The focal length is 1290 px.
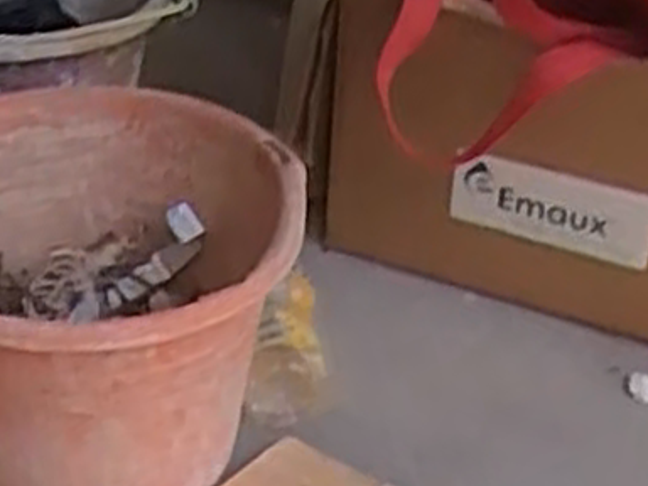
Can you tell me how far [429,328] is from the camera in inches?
38.04

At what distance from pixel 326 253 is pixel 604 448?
0.27 metres

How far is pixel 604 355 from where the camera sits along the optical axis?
0.97 m

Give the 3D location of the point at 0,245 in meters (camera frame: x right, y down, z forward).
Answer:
(-0.219, 0.001, 0.863)

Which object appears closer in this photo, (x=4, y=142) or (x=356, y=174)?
(x=4, y=142)

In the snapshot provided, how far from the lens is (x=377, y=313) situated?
38.08 inches

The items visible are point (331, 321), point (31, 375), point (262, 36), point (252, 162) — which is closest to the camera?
point (31, 375)

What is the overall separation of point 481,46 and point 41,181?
12.34 inches

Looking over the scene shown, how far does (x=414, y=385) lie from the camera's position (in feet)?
2.98

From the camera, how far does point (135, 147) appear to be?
2.864ft

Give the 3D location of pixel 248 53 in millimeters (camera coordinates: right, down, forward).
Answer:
(-84, -213, 1456)

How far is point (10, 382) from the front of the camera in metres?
0.67

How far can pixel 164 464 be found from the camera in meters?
0.74

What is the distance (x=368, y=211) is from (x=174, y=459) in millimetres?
349

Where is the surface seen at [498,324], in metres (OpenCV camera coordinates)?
(0.131, 0.062, 0.987)

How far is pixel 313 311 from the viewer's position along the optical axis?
3.046ft

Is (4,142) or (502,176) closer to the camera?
(4,142)

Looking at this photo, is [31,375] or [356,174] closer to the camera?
[31,375]

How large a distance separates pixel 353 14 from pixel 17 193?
0.929 ft

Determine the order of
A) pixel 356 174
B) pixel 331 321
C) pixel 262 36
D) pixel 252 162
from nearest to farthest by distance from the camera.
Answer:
pixel 252 162 → pixel 331 321 → pixel 356 174 → pixel 262 36

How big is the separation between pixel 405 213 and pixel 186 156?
0.23 meters

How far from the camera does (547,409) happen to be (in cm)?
90.9

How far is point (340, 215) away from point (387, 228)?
0.04 metres
